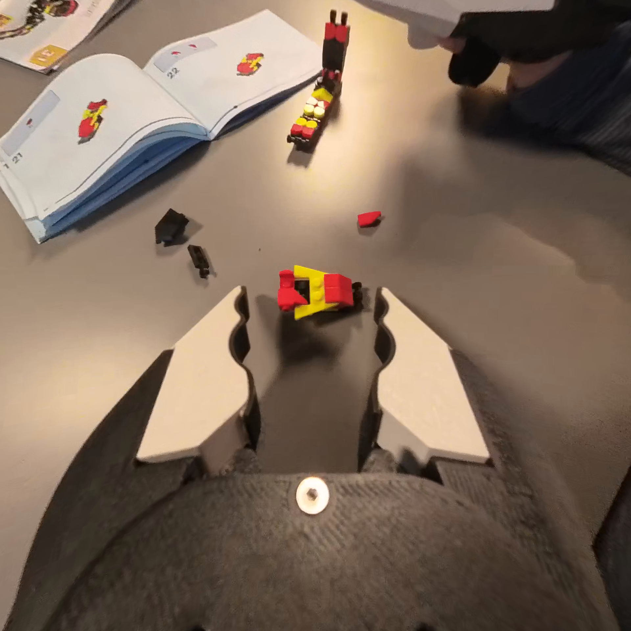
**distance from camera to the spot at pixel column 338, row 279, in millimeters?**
I'd estimate 141 mm.

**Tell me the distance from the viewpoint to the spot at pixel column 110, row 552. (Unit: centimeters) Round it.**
4 cm from the camera.

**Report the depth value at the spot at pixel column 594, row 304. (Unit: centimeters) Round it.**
Estimated at 16 cm.

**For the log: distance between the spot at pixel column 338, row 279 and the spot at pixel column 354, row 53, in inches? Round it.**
Straight line: 9 in.

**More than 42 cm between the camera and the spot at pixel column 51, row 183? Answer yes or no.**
No

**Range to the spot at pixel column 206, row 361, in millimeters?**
86 mm or so.

